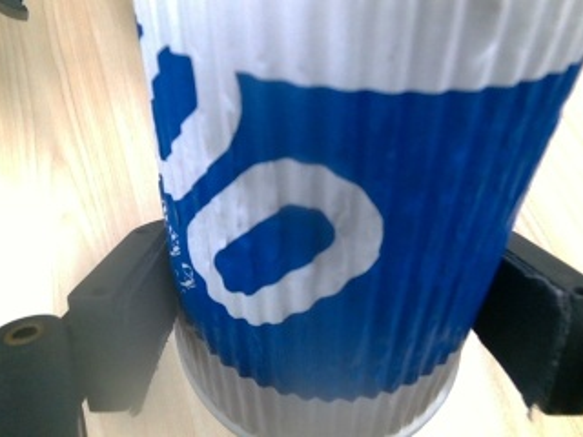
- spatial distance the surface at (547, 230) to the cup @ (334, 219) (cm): 21.7
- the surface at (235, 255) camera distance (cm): 5.8
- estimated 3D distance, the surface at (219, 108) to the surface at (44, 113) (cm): 23.4
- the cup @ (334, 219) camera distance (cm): 5.1
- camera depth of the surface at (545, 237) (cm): 21.9
